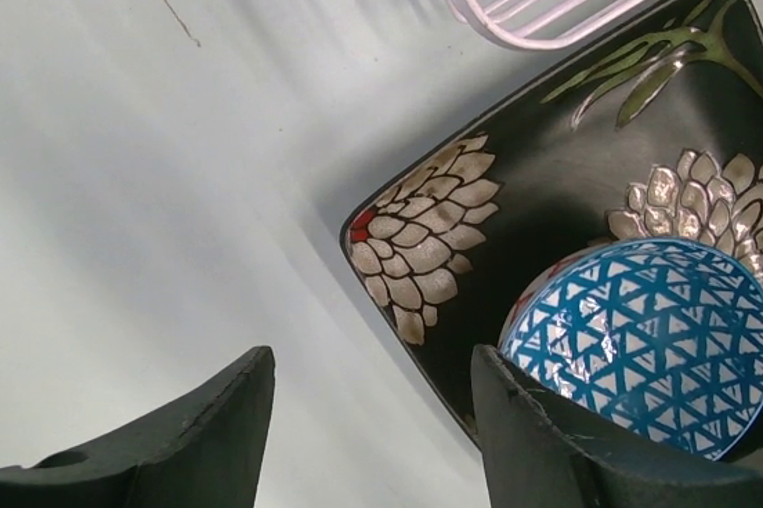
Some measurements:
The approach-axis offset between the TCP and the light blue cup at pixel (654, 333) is 0.071 meters.
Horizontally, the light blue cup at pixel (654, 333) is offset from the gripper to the right.
